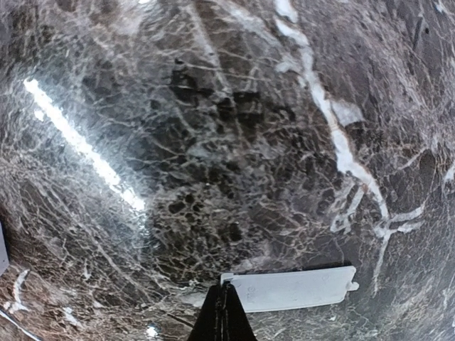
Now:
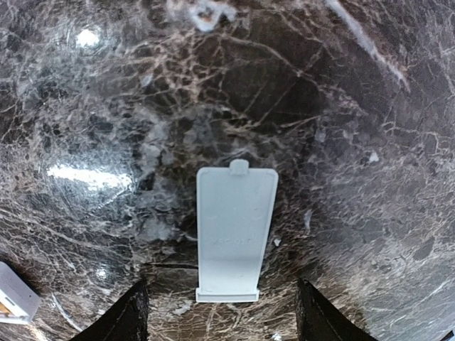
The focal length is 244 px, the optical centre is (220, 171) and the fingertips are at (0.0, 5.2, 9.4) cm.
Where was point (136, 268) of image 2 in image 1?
[150, 309]
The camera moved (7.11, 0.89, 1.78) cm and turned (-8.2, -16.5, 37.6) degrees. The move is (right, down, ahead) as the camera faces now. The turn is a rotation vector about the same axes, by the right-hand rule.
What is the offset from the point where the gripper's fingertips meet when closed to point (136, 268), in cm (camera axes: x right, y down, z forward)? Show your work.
Same point in image 1: (150, 309)
Lens distortion: large, but it has little effect on this depth
Without the rotation = (150, 309) rotated by (8.2, 16.5, -37.6) degrees = (301, 260)
Shift in x = 301 − 136 = 165 px
Pixels from centre = 301 − 220 = 81 px
Depth = (focal length × move right − pixels from centre × move ahead) ÷ shift = (244 × 7.11 − 81 × 1.78) ÷ 165 = (1734.84 − 144.18) ÷ 165 = 1590.66 ÷ 165 = 9.6 cm
Right of the camera ≈ -3.7 cm
Down from the camera ≈ 4.3 cm
From the fingertips = (right, down, depth) − fingertips = (-3.7, 4.3, 9.6) − (0.0, 5.2, 9.4) = (-3.7, -0.9, 0.2) cm
Between the fingers? maybe
